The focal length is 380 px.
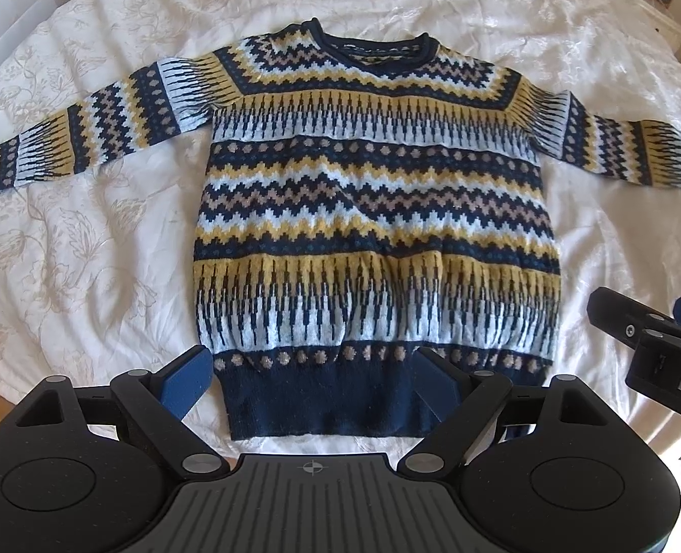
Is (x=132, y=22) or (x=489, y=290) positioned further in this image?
(x=132, y=22)

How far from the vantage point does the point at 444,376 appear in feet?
0.366

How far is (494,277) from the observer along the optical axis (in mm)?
361

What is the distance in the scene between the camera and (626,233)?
0.388 m

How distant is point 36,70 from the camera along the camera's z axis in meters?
0.403

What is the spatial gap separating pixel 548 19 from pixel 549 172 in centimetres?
49.2

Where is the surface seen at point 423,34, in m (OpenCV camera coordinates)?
(0.136, -0.371, 0.484)

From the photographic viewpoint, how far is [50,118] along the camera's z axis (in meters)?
0.381

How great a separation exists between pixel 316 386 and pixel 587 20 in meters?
0.995

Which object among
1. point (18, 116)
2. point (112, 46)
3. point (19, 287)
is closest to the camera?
point (19, 287)

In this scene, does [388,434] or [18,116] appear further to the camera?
[18,116]

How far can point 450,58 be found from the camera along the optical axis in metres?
0.476

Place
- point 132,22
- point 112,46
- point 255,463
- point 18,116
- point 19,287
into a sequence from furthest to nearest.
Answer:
point 132,22, point 112,46, point 18,116, point 19,287, point 255,463

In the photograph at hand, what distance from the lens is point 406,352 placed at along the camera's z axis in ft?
1.074

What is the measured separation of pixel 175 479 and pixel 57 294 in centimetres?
37.9

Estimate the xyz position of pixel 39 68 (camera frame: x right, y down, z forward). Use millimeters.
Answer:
(-500, -351, 405)

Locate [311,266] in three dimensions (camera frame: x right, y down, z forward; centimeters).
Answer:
(-2.7, -0.9, 35.6)

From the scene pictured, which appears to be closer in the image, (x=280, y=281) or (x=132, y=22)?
(x=280, y=281)

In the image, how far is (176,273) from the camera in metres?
0.344

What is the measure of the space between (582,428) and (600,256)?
0.410 meters

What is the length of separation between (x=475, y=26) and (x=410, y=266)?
0.474m

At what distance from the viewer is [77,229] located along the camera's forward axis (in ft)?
1.139

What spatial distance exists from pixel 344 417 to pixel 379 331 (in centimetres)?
8.5
